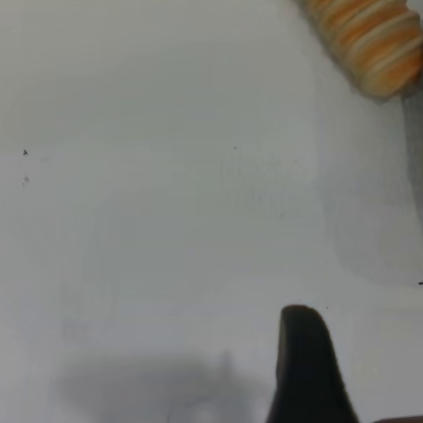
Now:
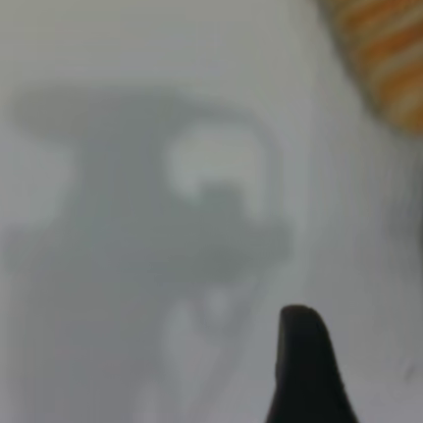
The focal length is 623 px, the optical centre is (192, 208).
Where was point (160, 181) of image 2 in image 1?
[202, 147]
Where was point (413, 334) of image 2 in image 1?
[419, 258]
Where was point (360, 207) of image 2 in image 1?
[359, 159]
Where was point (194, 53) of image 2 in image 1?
[221, 60]
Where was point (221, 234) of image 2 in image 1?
[252, 184]
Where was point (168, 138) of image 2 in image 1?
[207, 116]
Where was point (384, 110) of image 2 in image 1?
[364, 76]
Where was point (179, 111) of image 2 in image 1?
[214, 98]
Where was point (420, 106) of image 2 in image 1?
[388, 68]
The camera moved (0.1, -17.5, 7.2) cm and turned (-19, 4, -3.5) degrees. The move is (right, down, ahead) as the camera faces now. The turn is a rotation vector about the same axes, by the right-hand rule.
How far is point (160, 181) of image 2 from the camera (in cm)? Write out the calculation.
In image 1: (202, 147)
Lens distortion: small
With the camera's turn undone = (202, 147) rotated by (19, -4, 3.5) degrees = (168, -78)
Parallax in y = -78 - 181 = -259 px
Pixels from centre = -78 - 208 = -286 px
Depth = (focal length × move down - pixels from centre × move ahead) / parallax = (623 × (-17.5) - (-286) × 7.2) / (-259) = (-10902.5 - (-2059.2)) / (-259) = -8843.3 / (-259) = 34.1 cm
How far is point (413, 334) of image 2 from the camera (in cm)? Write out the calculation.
In image 1: (419, 258)
Lens distortion: small
With the camera's turn undone = (419, 258) rotated by (19, -4, 3.5) degrees = (379, 62)
Parallax in y = 62 - 334 = -272 px
Pixels from centre = 62 - 208 = -146 px
Depth = (focal length × move down - pixels from centre × move ahead) / parallax = (623 × (-17.5) - (-146) × 7.2) / (-272) = (-10902.5 - (-1051.2)) / (-272) = -9851.3 / (-272) = 36.2 cm
